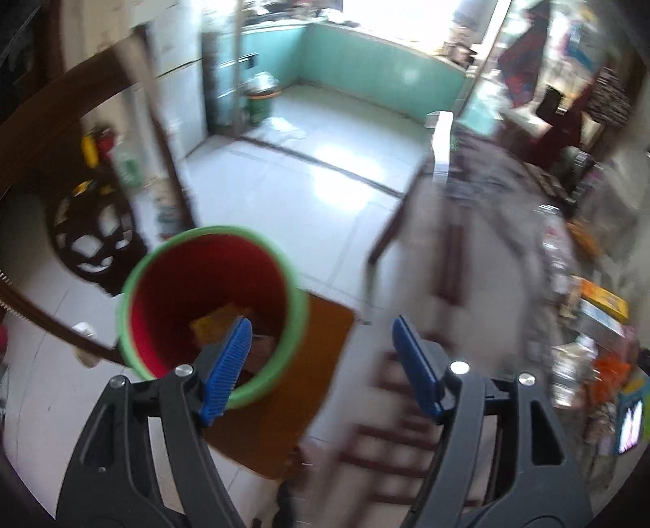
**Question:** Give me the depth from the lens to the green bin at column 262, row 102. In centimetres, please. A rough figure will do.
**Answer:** 150 cm

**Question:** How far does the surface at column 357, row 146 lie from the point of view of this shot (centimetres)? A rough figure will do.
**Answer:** 169 cm

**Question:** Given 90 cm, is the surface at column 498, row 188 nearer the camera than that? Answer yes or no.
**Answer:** Yes

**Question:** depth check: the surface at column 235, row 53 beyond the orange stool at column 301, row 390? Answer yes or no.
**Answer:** Yes

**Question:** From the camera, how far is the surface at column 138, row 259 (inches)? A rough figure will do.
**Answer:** 14 in

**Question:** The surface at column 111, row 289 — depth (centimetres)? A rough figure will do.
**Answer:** 32 cm

